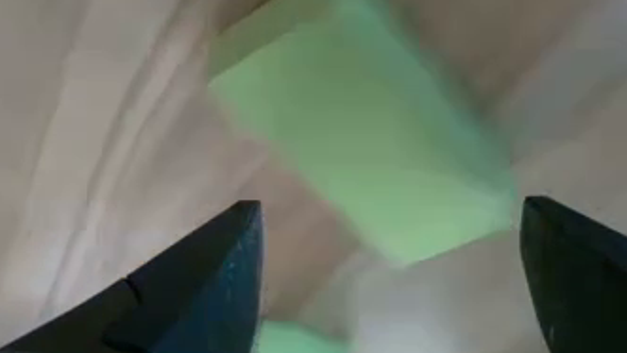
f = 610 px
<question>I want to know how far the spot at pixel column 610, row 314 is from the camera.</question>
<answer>7.7 cm.</answer>
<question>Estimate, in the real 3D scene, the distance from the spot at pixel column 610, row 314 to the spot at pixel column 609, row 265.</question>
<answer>0.6 cm.</answer>
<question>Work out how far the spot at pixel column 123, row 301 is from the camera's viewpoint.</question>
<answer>7.1 cm.</answer>
